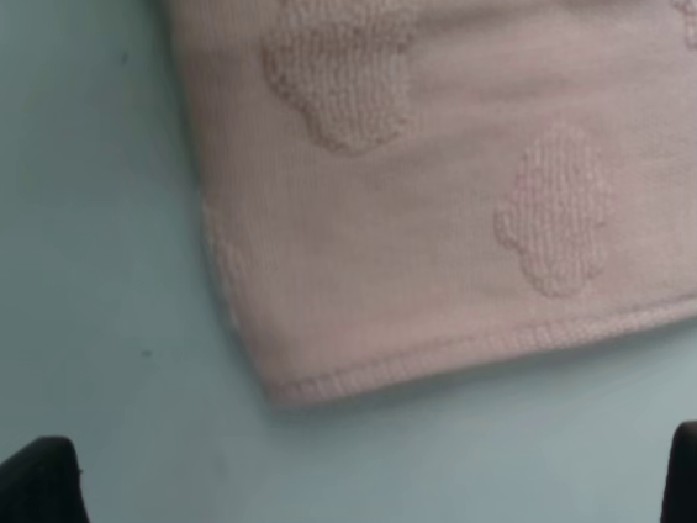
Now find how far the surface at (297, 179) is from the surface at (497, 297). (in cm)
6 cm
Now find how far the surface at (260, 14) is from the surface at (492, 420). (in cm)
11 cm
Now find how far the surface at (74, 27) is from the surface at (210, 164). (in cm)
4 cm
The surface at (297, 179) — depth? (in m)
0.17 m
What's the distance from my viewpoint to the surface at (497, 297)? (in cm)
18 cm
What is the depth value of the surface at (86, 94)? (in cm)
17 cm
